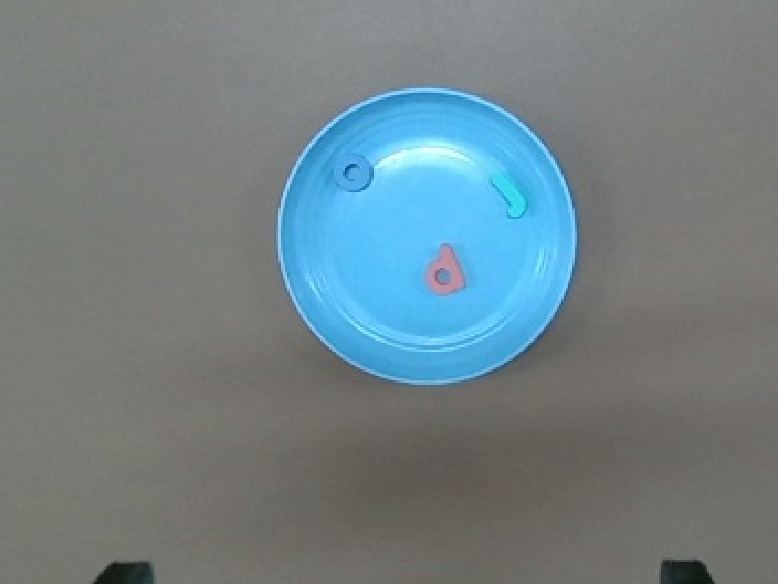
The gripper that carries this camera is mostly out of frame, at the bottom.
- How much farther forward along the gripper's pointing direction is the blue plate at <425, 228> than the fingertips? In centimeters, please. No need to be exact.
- 43 cm
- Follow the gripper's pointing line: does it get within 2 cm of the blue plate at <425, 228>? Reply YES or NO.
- NO
